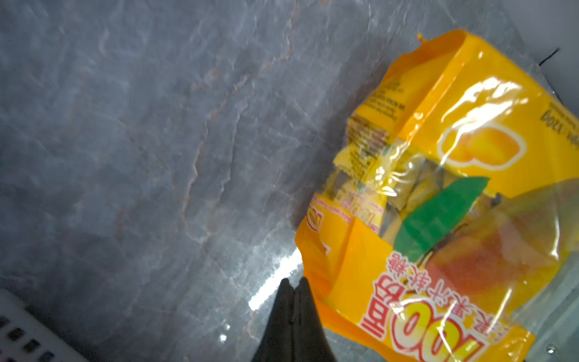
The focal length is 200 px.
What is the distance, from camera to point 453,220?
0.330ft

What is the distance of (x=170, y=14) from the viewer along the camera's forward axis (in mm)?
126

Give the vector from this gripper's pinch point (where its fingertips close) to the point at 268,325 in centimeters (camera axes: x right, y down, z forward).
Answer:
(-0.8, -0.4, -2.7)

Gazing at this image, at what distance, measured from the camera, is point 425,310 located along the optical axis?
0.102 metres

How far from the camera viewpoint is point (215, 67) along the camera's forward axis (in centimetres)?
13.3

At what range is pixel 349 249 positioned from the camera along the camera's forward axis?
4.03 inches

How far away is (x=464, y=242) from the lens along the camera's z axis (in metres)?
0.100

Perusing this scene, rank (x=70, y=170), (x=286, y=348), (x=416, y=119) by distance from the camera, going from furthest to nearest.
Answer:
(x=70, y=170) > (x=416, y=119) > (x=286, y=348)

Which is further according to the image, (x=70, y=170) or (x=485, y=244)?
(x=70, y=170)

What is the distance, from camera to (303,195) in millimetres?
150

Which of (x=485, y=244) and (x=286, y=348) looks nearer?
(x=286, y=348)

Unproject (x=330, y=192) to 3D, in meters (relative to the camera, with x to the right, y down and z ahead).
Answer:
(0.023, 0.008, 0.117)

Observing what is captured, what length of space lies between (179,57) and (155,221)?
10.2 centimetres

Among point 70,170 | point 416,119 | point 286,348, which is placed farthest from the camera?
point 70,170

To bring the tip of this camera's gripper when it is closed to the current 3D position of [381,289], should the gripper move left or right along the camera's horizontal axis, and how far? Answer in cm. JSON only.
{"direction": "right", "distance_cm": 4.5}

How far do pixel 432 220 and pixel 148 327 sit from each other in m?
0.197

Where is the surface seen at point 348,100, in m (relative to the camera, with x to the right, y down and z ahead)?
(0.043, -0.052, 0.147)

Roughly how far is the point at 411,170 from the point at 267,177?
0.289 feet

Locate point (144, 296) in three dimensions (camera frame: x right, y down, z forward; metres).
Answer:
(-0.103, 0.079, 0.143)

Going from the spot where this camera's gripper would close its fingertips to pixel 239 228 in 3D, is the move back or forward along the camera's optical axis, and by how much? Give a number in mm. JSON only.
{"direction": "forward", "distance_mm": 52}

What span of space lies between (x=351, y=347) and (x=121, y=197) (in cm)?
20.8

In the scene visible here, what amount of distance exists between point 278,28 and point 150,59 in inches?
3.29

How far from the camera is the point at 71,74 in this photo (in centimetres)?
12.2

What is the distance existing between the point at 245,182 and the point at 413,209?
0.340 feet

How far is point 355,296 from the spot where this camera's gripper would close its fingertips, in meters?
0.033

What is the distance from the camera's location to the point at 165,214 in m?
0.139

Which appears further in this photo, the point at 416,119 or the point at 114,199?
the point at 114,199
